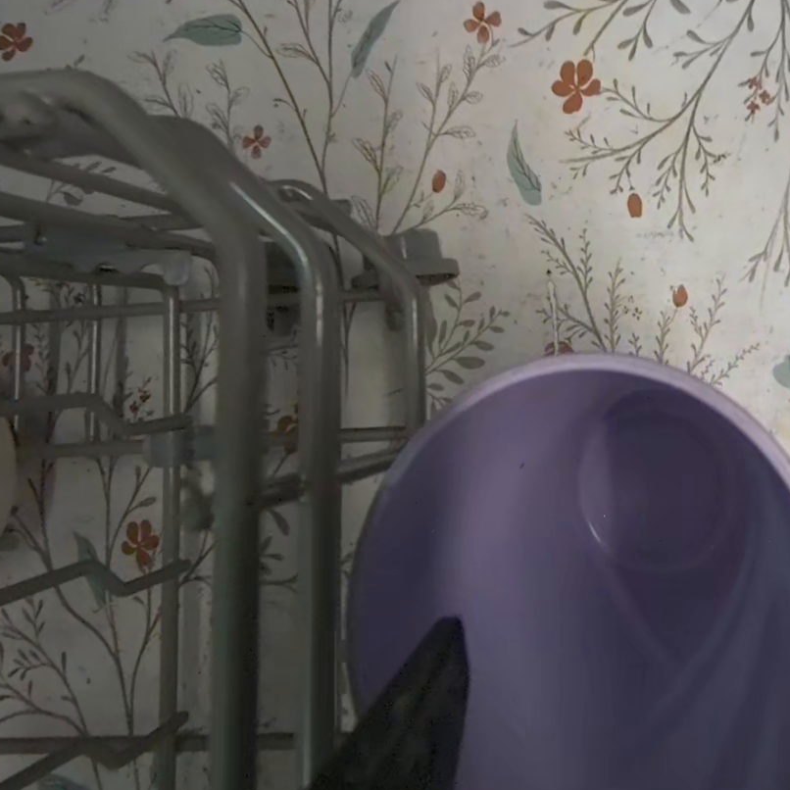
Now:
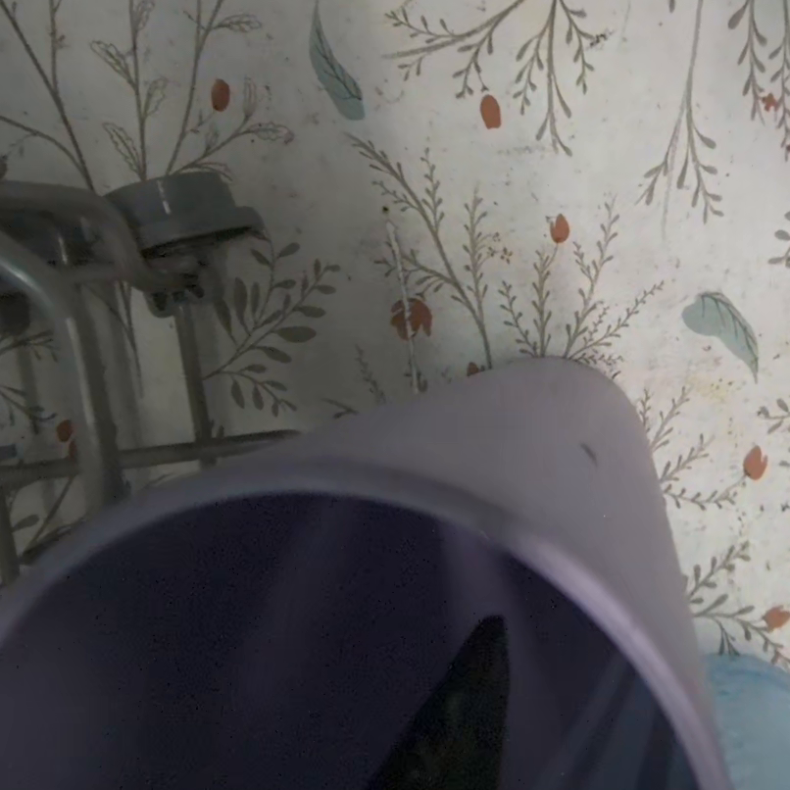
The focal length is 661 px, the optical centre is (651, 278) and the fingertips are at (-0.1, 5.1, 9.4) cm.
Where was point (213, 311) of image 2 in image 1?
[412, 338]
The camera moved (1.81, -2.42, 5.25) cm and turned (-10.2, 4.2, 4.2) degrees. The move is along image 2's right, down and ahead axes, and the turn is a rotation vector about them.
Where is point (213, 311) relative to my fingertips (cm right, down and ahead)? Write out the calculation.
In image 1: (412, 338)
Lens distortion: small
Corrected for the turn = (412, 338) rotated by (10.2, -4.2, -4.2) degrees = (357, 240)
Shift in x = 357 - 213 = 144 px
Pixels from centre = 357 - 651 = -294 px
Depth = (focal length * move right - pixels from centre * move ahead) / shift = (661 * 1.81 - (-294) * 5.25) / 144 = (1196.41 - (-1543.5)) / 144 = 2739.91 / 144 = 19.0 cm
Right of the camera = (x - centre x) * depth / focal length = (213 - 651) * 19.0 / 661 = -12.6 cm
Down from the camera = (y - centre y) * depth / focal length = (311 - 278) * 19.0 / 661 = 0.9 cm
From the fingertips = (right, down, depth) - fingertips = (-12.6, 0.9, 19.0) - (-0.1, 5.1, 9.4) = (-12.5, -4.2, 9.6) cm
Between the fingers? no
